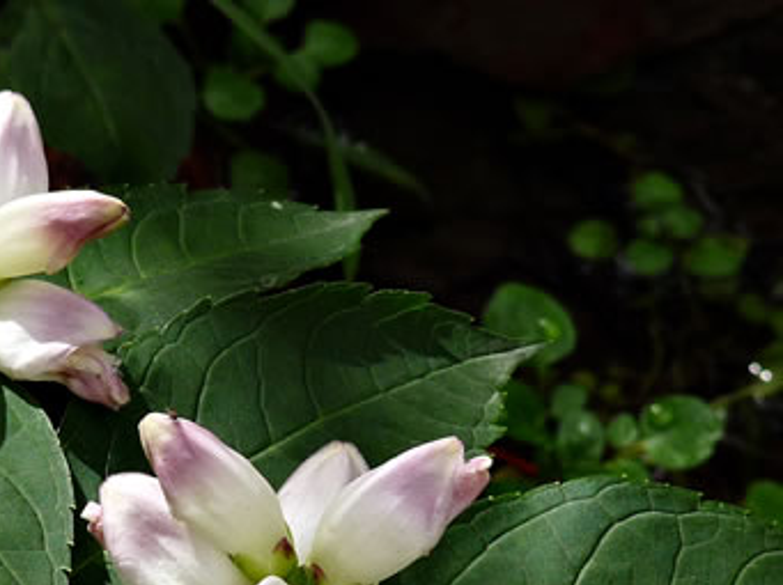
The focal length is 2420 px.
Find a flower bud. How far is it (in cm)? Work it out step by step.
Position in the image: (391, 517)
Opposite edges: (320, 581), (487, 457)
Size in the image = √((487 − 320)² + (581 − 457)²) = 208 px
True size ≈ 3.1 cm
Distance from the camera = focal length × true size ÷ size in the image = 2420 × 3.1 ÷ 208 = 36.1 cm
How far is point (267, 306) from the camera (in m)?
0.41
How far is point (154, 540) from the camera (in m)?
0.36
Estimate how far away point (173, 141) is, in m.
0.54
